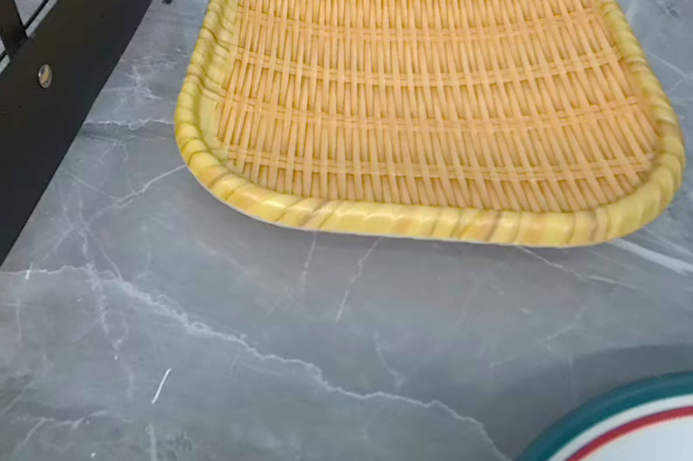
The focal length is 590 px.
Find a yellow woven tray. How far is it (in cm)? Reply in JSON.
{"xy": [423, 88], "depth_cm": 28.1}
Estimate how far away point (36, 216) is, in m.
0.25
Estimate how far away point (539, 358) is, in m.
0.20
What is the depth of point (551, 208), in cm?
21.2
